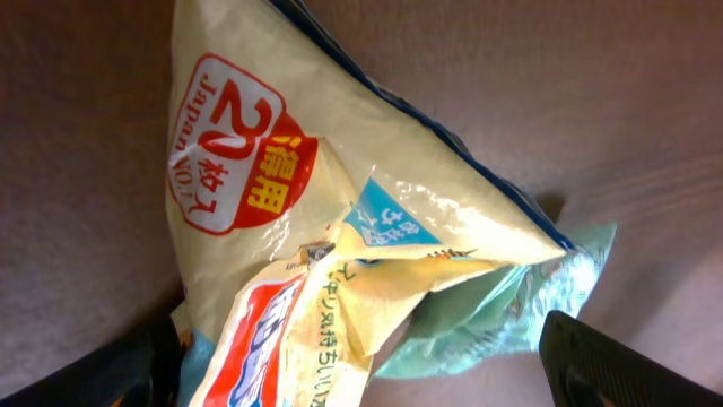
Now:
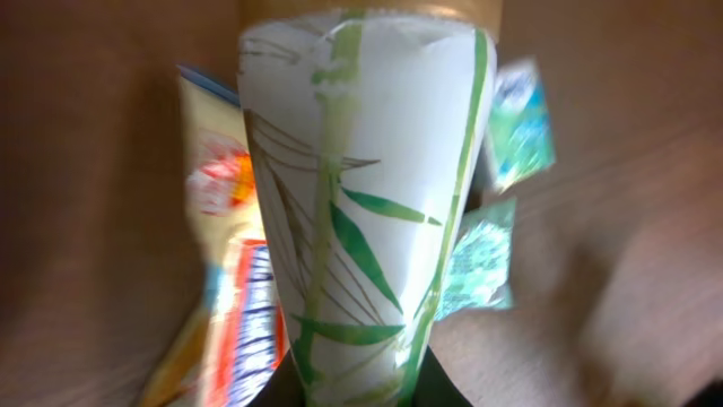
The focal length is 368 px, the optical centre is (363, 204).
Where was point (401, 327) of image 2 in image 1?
moved
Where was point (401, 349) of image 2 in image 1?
moved
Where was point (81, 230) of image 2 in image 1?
out of view
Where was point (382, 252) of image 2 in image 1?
moved
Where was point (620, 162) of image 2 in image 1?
out of view
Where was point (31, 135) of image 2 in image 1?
out of view
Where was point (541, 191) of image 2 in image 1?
[641, 200]
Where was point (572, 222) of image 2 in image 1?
[659, 240]
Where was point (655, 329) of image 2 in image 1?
[691, 358]
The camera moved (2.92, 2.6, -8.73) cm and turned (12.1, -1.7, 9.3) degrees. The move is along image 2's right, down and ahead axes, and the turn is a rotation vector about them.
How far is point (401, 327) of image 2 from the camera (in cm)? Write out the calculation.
Same point in image 1: it moved, so can't triangulate
Estimated depth ≈ 6.3 cm
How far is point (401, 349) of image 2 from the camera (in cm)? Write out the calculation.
Same point in image 1: it moved, so can't triangulate
Estimated depth ≈ 6.3 cm
